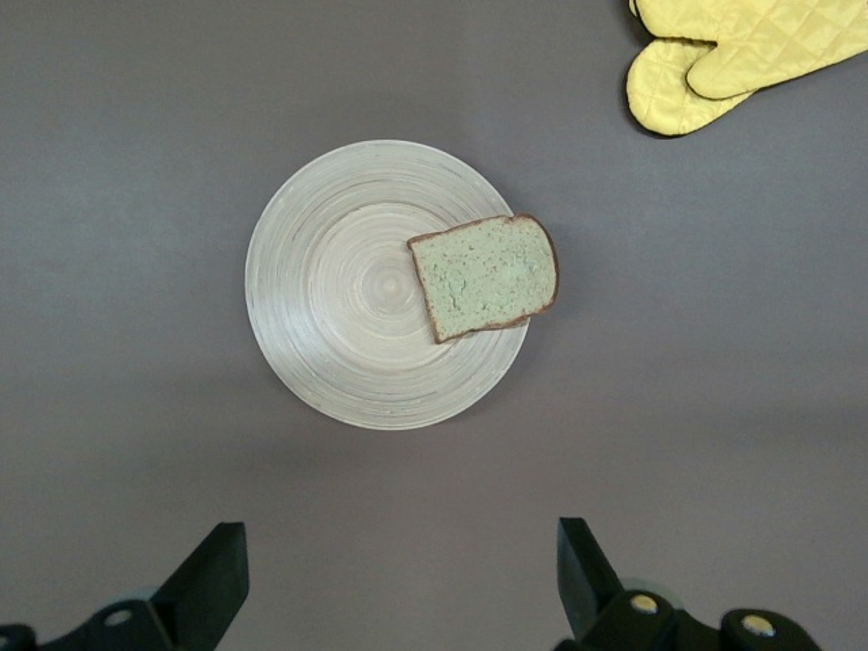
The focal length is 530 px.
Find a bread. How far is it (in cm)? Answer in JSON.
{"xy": [486, 271], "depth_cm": 53.3}
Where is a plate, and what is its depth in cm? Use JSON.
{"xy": [335, 304], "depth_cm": 58.2}
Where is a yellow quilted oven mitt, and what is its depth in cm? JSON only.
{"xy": [773, 41], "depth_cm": 51.7}
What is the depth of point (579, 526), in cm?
14.8
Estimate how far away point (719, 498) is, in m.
0.60
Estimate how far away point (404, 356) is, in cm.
58.3
